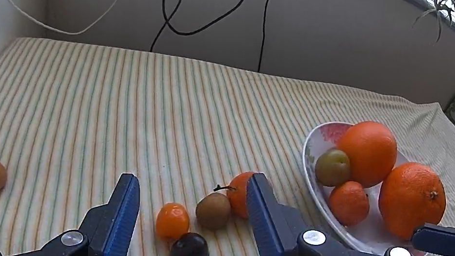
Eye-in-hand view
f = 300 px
What's the camera's distance to the kiwi at [213, 210]?
About 20.8 cm.
Measured side to side, is the kiwi at [213, 210] larger than 6 cm? (Y/N)
N.
What's the straight distance from the kiwi at [213, 210] over to the striped cloth at [71, 116]?
They're about 15.5 cm apart.
